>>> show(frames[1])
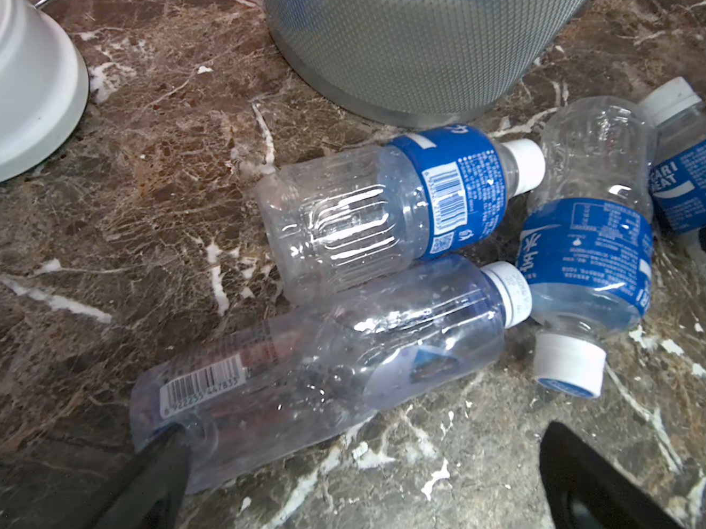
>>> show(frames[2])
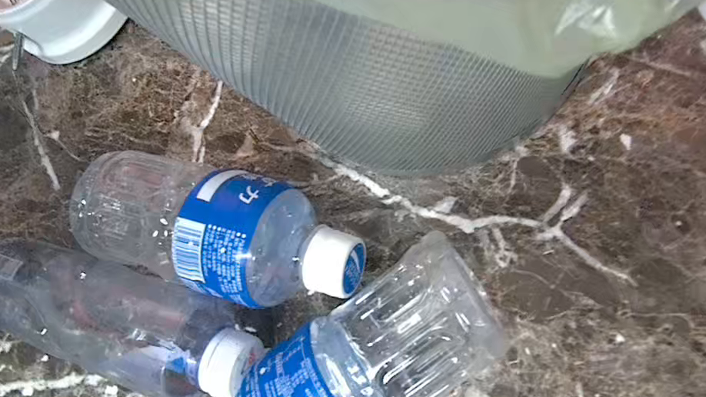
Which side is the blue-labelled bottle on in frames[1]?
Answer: right
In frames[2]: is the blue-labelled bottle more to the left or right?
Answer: left
